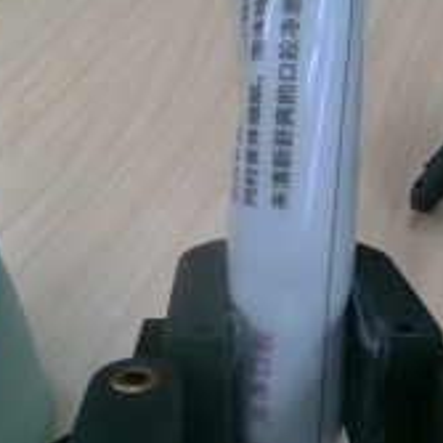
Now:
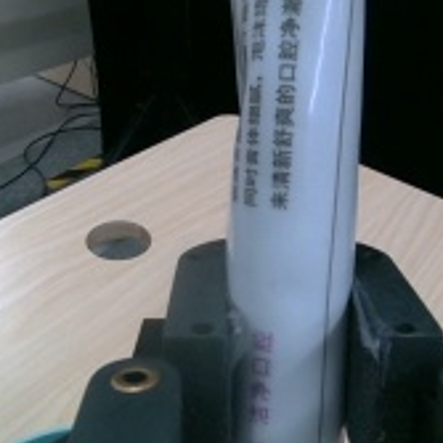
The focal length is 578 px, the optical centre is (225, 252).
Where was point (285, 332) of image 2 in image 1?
moved
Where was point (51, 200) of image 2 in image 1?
out of view
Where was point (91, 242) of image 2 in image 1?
out of view
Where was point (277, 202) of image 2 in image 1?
moved
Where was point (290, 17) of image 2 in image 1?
moved
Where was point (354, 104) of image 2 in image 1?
moved
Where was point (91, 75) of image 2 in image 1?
out of view
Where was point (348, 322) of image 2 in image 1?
on the gripper
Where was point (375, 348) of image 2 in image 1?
on the gripper
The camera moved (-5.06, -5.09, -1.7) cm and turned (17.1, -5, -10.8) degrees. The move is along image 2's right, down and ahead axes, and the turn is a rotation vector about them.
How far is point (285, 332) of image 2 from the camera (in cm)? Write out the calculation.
In image 1: it moved, so can't triangulate
Depth ≈ 8.7 cm
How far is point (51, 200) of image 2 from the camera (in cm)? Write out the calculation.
In image 1: out of view, so can't triangulate
Depth ≈ 48.1 cm
